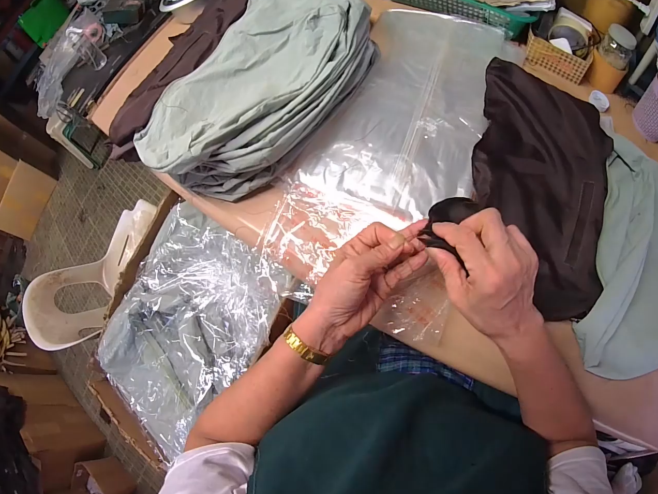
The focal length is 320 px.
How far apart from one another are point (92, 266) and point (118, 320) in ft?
1.64

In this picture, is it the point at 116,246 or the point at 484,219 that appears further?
the point at 116,246

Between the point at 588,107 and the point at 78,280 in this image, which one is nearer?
the point at 588,107

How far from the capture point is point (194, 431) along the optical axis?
29.7 centimetres

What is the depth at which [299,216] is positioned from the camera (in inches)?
16.57

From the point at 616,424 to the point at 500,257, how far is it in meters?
0.37

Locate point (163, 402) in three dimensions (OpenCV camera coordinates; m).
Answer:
(-0.374, 0.341, 0.576)

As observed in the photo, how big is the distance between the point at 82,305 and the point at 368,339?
77.75 inches

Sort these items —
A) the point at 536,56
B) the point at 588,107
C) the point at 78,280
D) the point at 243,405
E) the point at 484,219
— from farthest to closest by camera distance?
the point at 78,280, the point at 536,56, the point at 588,107, the point at 243,405, the point at 484,219

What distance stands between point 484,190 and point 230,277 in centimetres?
44.2

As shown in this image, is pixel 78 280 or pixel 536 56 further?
pixel 78 280

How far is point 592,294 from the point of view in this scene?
0.29 meters

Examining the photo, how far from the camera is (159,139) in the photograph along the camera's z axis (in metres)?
0.41

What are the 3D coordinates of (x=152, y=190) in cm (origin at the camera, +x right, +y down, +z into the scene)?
(-96.3, -29.6, 152.2)

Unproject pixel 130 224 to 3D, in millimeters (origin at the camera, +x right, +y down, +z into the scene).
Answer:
(-716, -78, 979)

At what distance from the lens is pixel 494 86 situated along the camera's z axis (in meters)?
0.40

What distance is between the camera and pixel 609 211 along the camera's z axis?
33.0 cm

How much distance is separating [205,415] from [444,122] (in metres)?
0.49

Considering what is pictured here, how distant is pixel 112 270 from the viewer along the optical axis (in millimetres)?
954

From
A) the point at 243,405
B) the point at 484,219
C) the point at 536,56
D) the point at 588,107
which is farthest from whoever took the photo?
the point at 536,56

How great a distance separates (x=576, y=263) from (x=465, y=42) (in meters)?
0.42

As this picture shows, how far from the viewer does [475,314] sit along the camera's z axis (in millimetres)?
254

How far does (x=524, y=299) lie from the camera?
9.61 inches
